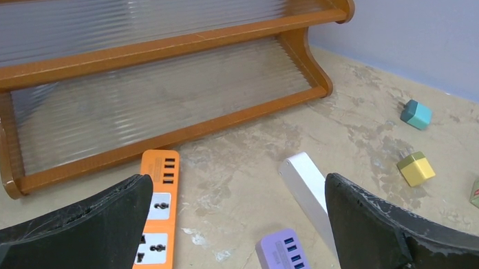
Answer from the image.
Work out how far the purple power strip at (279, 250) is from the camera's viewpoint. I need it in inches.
14.2 in

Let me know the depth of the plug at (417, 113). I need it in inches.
21.4 in

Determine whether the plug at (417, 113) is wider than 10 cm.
No

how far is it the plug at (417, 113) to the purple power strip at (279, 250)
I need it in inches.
14.7 in

